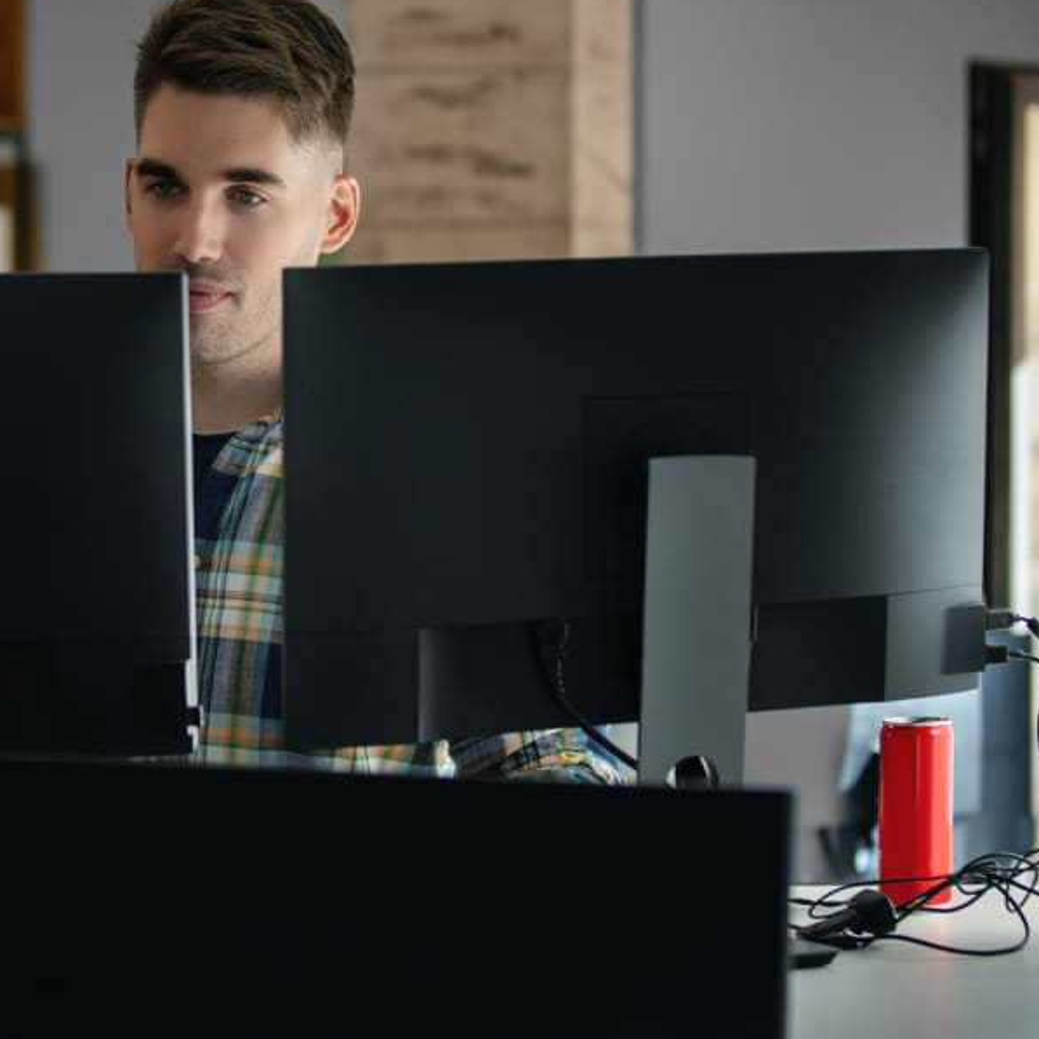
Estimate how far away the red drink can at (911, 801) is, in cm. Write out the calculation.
Endpoints: (916, 718), (915, 906)
Physical size ≈ 17.8 cm
Size in the image = √((916 - 915)² + (906 - 718)²) = 188 px
Focal length ≈ 2050 px
Depth = focal length × physical size / size in the image = 2050 × 17.8 / 188 = 194.1 cm
